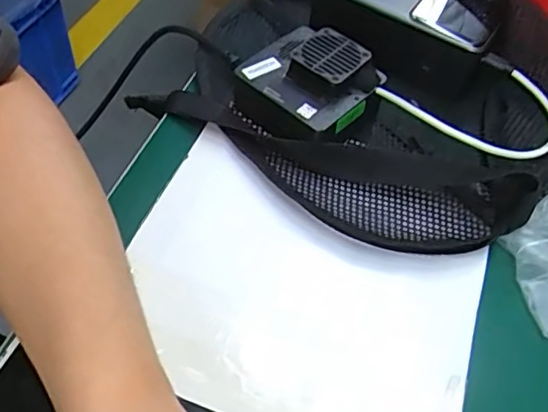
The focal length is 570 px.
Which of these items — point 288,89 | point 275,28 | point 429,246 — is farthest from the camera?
point 275,28

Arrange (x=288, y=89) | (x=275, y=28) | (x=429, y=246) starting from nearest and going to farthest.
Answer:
1. (x=429, y=246)
2. (x=288, y=89)
3. (x=275, y=28)

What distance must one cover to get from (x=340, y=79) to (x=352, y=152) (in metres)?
0.046

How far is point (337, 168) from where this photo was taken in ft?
1.168

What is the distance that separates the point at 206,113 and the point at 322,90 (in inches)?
3.15

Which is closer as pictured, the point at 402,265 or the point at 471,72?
the point at 402,265

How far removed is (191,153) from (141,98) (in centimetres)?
8.5

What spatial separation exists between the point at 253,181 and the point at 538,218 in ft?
0.570

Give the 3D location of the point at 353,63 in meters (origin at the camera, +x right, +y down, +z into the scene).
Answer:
(0.050, -0.089, 0.354)

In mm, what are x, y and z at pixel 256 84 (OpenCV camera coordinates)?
(-12, -78, 366)

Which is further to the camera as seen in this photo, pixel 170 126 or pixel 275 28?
pixel 275 28

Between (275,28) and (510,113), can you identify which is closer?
(510,113)

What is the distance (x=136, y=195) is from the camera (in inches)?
14.37

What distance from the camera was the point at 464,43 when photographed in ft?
1.213

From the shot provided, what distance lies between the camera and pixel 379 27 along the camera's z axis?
0.397 meters

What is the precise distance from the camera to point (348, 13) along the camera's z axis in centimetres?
40.8

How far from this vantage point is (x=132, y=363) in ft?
0.702

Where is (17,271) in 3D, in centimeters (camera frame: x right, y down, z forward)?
(-11.7, 3.0, 26.0)

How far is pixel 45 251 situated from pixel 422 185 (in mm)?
219

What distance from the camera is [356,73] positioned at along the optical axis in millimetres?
351

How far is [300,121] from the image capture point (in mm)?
351

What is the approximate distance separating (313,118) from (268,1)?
155 mm

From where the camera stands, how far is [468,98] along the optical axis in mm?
392
